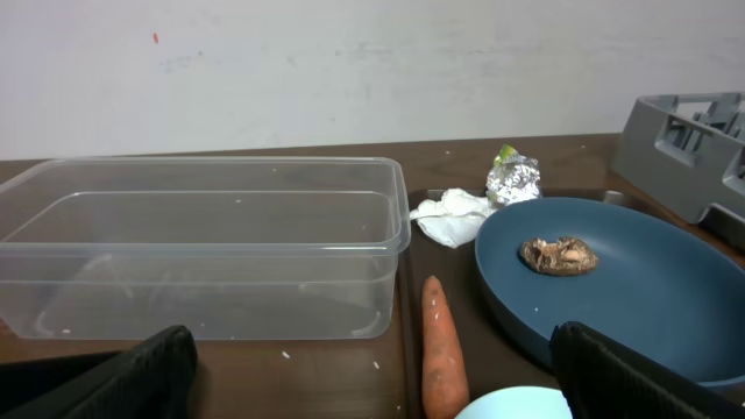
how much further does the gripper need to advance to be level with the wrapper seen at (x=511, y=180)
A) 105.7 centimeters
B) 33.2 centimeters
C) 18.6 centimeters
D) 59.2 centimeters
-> B)
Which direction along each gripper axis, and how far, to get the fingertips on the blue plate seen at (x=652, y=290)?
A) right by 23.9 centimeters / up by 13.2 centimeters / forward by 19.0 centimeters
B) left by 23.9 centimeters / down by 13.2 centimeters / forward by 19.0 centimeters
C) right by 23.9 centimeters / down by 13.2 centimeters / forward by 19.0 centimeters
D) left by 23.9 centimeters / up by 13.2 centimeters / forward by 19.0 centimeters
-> C)
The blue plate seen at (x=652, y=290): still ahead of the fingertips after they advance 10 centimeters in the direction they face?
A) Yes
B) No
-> A)
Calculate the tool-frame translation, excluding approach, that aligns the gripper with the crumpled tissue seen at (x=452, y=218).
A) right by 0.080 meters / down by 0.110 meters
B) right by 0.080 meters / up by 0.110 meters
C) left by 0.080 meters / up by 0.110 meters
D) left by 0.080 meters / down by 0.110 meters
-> A)
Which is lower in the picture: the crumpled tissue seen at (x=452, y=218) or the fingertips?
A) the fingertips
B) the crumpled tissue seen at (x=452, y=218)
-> A)
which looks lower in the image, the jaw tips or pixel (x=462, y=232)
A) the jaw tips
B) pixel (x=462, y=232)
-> A)
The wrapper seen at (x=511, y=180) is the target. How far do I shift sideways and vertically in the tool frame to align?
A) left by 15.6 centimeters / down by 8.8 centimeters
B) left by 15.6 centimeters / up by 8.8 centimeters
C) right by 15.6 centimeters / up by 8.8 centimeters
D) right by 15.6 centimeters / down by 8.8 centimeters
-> D)
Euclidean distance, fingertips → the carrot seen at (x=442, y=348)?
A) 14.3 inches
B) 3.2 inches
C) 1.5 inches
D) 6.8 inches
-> D)
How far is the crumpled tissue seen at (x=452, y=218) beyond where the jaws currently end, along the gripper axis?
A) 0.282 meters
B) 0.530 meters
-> A)
